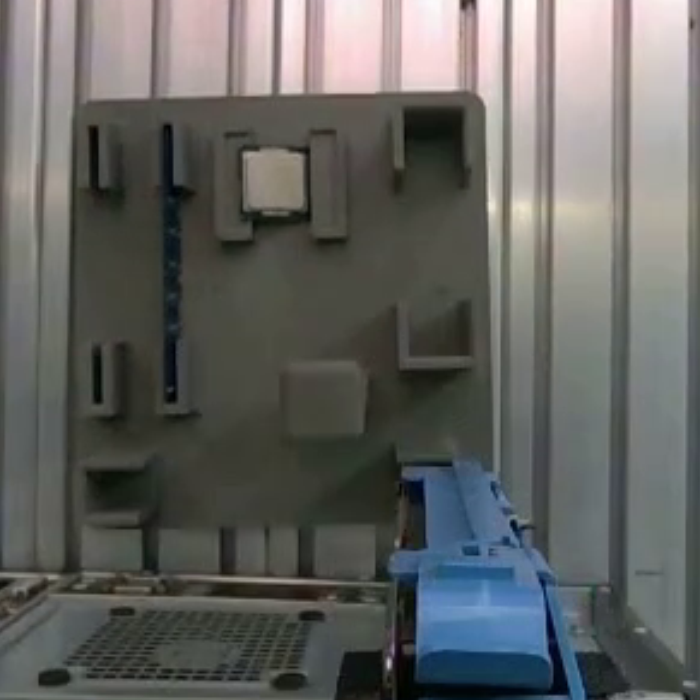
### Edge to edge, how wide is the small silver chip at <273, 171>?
Approximately 3.1 cm

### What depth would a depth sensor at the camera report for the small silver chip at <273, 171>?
Approximately 47.5 cm

